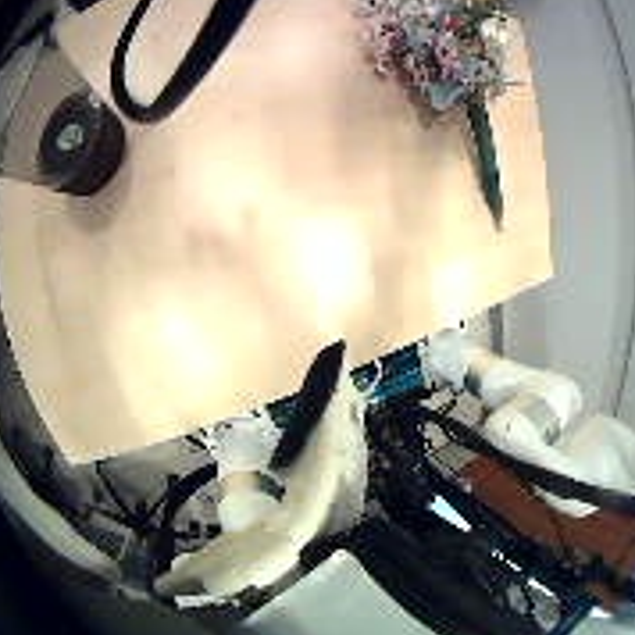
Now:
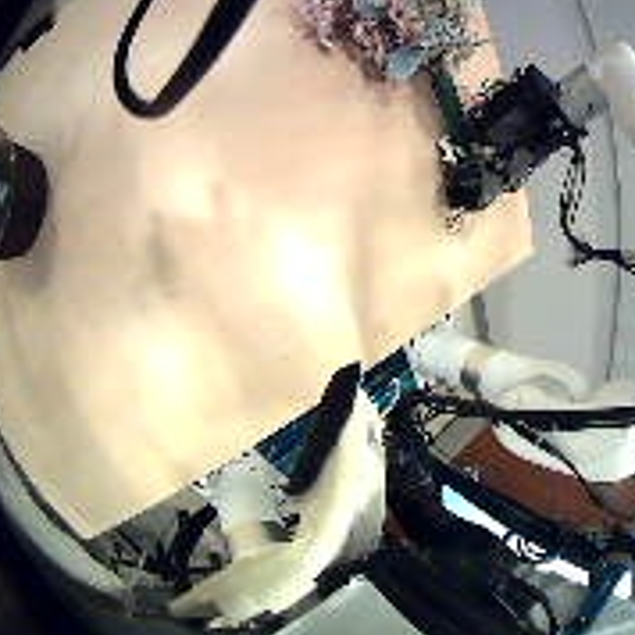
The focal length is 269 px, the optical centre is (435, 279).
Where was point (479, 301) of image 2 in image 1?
[498, 316]
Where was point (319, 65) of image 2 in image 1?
[373, 87]
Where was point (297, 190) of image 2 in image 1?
[342, 192]
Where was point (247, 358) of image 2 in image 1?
[275, 326]
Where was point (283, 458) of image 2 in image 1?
[286, 428]
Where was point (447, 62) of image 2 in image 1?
[483, 97]
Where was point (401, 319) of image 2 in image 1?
[414, 317]
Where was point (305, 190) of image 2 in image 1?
[348, 193]
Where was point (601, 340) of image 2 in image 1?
[611, 376]
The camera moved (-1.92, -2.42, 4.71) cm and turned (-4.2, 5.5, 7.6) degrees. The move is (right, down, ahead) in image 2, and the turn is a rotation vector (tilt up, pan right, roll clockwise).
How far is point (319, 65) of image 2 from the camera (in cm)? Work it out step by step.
Same point in image 1: (373, 87)
Lens distortion: too large to triangulate
Depth ≈ 29.5 cm
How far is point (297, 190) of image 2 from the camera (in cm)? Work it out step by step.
Same point in image 1: (342, 192)
Lens distortion: too large to triangulate
Depth ≈ 31.4 cm
